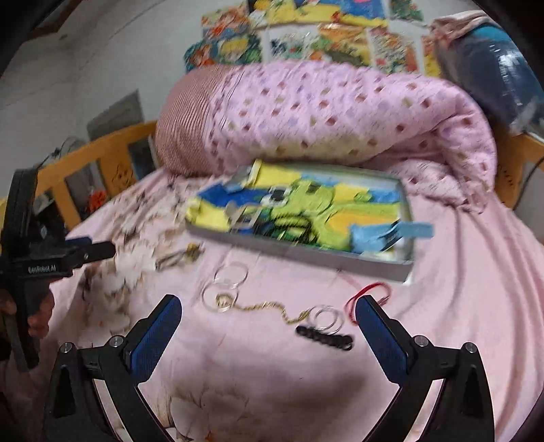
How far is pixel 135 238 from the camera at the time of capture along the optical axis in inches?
14.12

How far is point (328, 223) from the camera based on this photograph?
0.32 meters

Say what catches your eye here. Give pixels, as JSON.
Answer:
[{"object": "gold chain", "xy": [262, 308]}]

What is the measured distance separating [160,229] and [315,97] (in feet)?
1.37

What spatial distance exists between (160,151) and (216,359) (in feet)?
1.97

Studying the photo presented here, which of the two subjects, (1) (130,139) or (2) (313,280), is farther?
(1) (130,139)

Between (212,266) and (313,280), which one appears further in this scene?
(212,266)

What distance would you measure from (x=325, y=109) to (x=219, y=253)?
1.099 ft

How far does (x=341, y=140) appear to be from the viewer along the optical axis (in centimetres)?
35.5

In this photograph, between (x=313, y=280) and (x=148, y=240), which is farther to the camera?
(x=148, y=240)

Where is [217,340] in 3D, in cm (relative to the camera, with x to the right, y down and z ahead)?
(-5.0, 10.2, 18.4)

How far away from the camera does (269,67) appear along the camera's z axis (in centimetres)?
44.4

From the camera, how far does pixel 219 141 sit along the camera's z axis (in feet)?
1.47

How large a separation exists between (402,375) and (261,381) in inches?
5.11

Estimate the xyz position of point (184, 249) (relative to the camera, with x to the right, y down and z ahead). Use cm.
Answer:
(-13.3, 2.0, 31.4)

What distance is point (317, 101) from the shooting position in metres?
0.36

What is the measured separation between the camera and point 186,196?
48.6 centimetres

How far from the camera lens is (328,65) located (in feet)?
1.32
